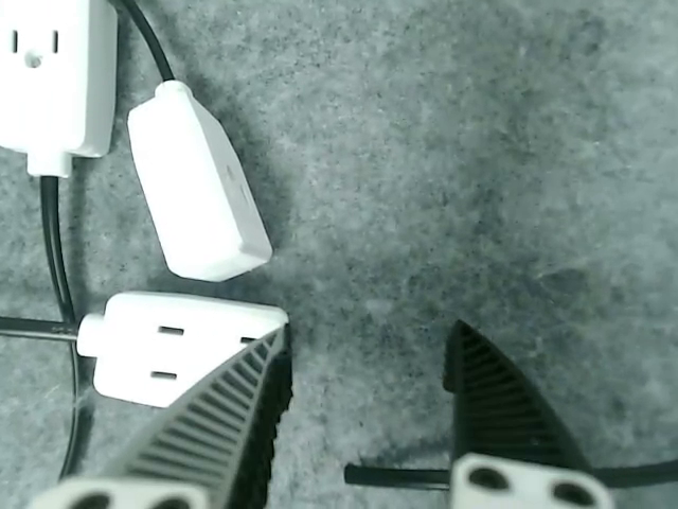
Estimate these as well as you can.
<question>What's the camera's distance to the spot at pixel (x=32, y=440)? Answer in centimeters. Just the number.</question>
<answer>15.1</answer>
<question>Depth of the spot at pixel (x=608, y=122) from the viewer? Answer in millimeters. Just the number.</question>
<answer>151</answer>
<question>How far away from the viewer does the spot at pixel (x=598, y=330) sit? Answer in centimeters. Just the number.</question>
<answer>14.9</answer>
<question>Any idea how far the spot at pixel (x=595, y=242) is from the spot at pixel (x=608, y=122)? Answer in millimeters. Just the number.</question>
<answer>38</answer>
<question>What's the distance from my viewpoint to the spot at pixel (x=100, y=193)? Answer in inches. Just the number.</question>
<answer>6.1</answer>
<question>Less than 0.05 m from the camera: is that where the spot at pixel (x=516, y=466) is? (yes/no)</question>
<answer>no</answer>
